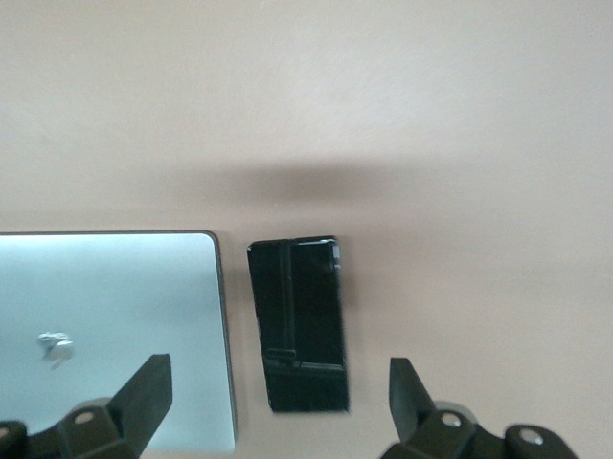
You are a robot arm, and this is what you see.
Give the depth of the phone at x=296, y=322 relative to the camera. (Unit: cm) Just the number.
30.4
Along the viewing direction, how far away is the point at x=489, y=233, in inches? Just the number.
11.2
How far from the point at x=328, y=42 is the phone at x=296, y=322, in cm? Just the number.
21.5
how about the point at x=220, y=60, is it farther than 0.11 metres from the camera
Yes
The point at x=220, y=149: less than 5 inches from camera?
No
